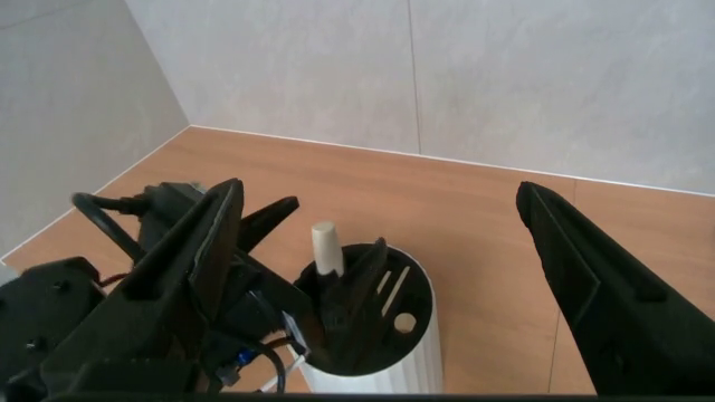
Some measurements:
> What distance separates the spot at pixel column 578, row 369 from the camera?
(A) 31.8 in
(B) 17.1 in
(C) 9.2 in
(B)
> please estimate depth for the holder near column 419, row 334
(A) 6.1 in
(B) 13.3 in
(B)
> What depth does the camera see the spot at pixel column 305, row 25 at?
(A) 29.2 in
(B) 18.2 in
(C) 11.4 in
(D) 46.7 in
(A)
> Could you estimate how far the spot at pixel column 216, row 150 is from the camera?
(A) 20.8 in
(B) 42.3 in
(B)
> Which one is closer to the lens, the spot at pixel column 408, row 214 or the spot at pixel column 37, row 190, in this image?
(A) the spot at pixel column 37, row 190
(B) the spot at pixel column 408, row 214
(B)
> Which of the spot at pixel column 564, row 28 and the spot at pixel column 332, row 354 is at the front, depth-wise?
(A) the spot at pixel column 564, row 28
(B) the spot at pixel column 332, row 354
(B)
